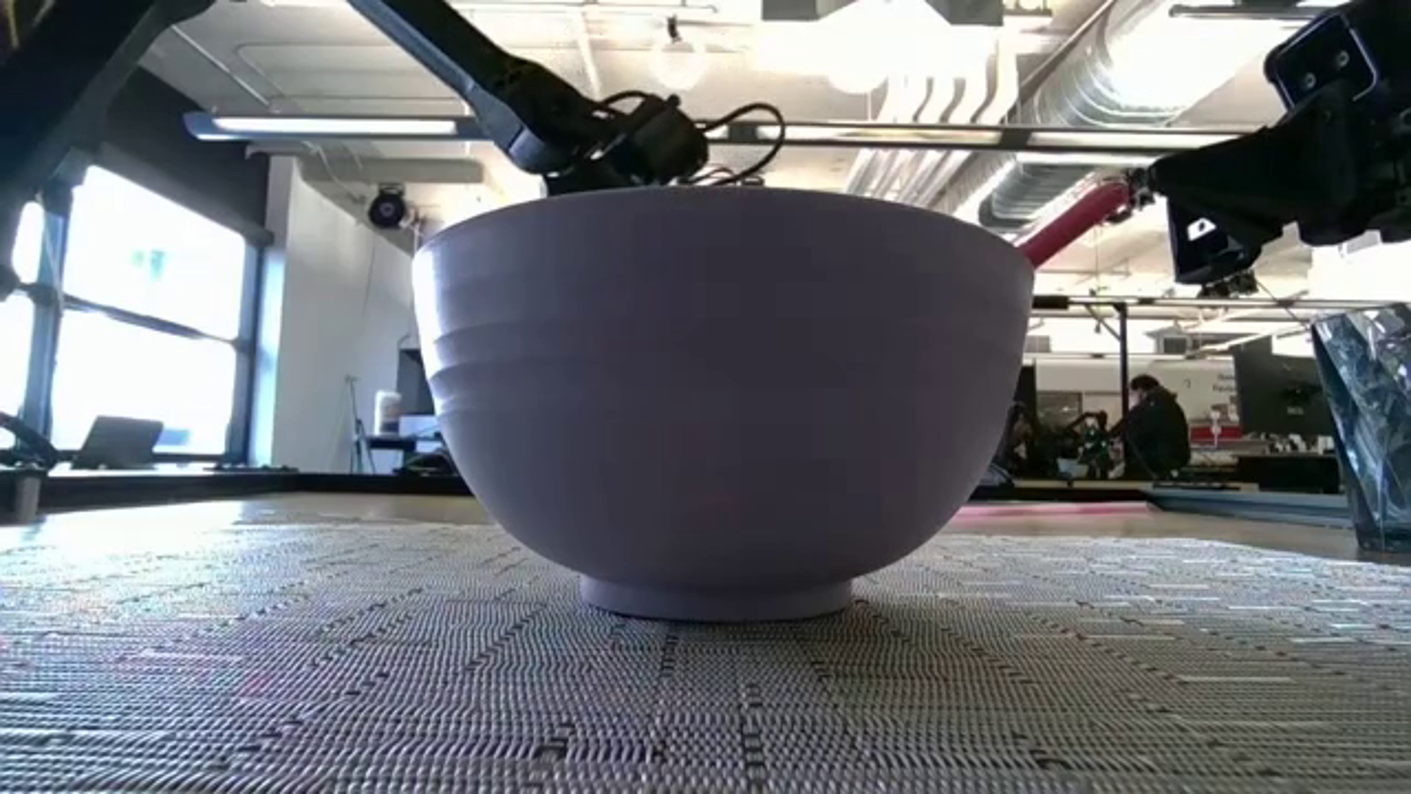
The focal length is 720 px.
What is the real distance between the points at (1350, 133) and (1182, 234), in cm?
12.2
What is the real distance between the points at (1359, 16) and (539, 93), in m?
0.489
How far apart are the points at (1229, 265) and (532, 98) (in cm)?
47.5
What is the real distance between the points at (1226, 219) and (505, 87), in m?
0.471
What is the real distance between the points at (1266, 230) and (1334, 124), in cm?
5.3
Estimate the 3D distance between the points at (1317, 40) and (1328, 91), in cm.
5.6
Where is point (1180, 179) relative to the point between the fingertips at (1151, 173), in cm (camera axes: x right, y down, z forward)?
0.9, 0.5, -0.7
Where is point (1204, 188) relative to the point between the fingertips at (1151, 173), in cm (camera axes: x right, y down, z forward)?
1.9, 1.1, -1.0
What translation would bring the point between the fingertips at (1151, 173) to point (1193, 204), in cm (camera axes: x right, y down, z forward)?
2.3, 1.4, 0.4
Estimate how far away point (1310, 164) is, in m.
0.335
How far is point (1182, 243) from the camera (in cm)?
43.7
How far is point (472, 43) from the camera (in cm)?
53.9
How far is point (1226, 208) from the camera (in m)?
0.354
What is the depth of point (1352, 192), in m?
0.315
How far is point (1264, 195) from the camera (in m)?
0.334
